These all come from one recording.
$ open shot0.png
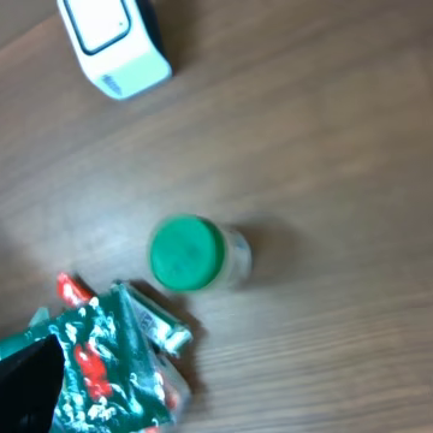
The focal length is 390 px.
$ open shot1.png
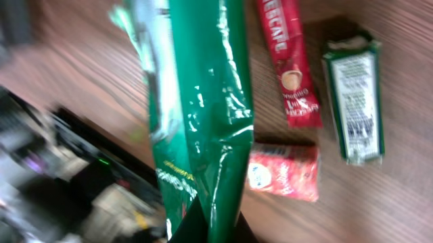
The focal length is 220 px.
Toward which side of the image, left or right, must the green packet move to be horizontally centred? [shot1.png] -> Left.
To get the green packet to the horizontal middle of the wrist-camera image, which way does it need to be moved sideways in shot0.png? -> Right.
